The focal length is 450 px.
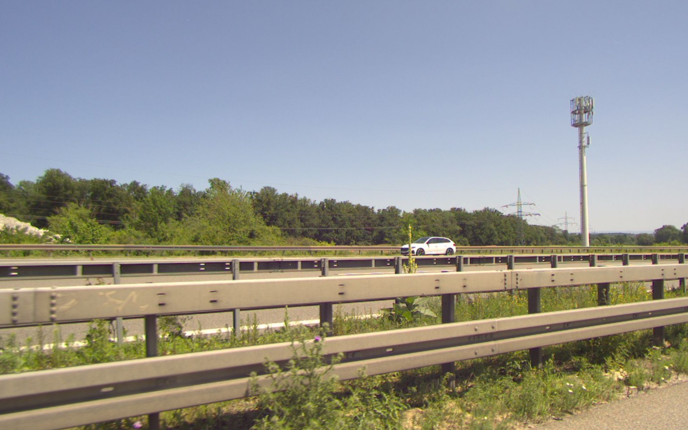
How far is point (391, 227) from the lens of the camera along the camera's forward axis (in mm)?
61745

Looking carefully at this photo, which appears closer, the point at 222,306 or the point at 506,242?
the point at 222,306

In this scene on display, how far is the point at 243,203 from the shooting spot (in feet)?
182

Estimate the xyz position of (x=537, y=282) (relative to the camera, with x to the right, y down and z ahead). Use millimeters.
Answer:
(2041, 691, 4776)

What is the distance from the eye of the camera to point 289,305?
3316 mm

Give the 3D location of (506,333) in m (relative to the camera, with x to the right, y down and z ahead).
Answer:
(1.52, 1.07, 4.22)

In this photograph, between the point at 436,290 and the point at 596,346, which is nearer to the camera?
the point at 436,290

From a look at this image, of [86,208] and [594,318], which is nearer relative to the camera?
[594,318]

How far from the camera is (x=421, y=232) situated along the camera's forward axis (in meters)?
60.8

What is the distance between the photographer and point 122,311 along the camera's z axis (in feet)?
8.67

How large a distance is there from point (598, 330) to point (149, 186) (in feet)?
209

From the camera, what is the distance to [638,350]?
225 inches

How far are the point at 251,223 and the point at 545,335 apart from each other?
174 ft

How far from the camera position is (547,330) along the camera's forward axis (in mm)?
4589

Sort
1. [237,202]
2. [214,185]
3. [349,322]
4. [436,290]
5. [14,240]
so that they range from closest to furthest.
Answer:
[436,290], [349,322], [14,240], [237,202], [214,185]

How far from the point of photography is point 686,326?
7.30m

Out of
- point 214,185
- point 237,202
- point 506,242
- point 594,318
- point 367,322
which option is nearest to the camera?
point 594,318

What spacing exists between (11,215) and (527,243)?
5746 centimetres

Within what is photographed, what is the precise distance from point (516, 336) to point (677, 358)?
2402 mm

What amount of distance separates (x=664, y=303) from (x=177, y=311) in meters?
5.88

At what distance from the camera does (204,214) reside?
2243 inches

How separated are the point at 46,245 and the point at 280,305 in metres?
27.3

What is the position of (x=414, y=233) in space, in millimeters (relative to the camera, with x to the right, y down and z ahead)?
(9357, 2427, 60062)
